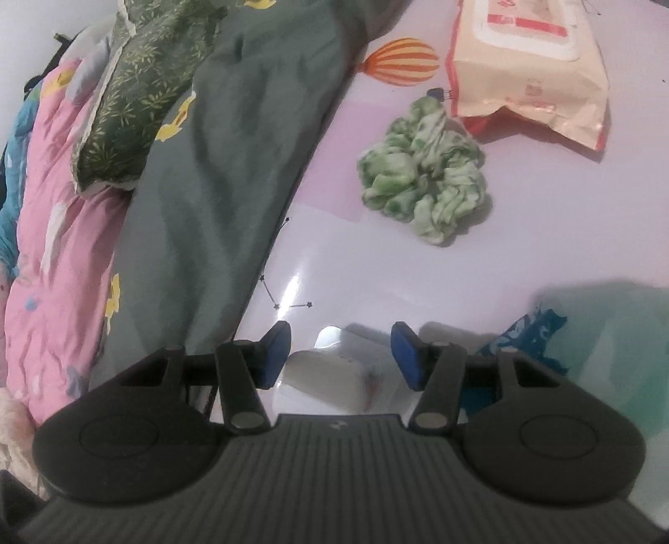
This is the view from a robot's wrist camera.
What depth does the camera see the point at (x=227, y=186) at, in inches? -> Roughly 8.7 inches.
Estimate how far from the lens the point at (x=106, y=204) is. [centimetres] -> Roughly 31.2 centimetres.
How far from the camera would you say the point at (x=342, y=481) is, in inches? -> Roughly 1.6 inches.
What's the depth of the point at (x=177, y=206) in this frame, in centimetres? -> Roughly 21.7 centimetres.
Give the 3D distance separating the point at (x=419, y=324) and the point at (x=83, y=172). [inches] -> Roughly 14.7 inches.
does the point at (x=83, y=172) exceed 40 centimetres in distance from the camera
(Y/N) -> N.
